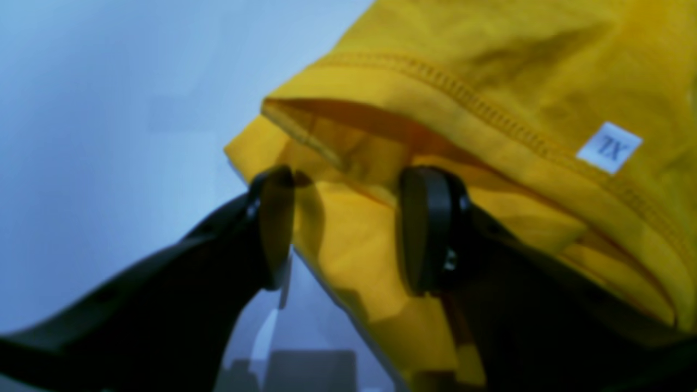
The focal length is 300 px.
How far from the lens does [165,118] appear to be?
5.18 inches

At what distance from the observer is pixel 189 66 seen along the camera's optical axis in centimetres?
13.4

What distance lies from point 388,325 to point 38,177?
0.163m

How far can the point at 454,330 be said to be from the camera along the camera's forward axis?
0.345 feet

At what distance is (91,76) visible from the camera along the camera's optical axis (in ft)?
0.440

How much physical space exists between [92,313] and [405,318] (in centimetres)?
8.7

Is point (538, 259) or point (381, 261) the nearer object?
point (538, 259)

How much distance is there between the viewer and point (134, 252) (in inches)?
4.95

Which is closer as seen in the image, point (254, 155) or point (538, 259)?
point (538, 259)

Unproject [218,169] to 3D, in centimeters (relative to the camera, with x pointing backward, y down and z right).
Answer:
(-13.1, -1.3, -6.0)

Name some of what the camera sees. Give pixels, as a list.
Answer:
- tiny white tag (609, 147)

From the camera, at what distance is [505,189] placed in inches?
4.48

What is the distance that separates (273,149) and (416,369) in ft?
0.323

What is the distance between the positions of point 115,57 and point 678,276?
0.249m

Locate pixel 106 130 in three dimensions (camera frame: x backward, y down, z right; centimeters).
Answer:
(-13.1, -3.1, -11.1)

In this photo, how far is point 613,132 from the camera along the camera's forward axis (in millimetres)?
114

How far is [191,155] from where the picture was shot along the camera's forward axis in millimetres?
131
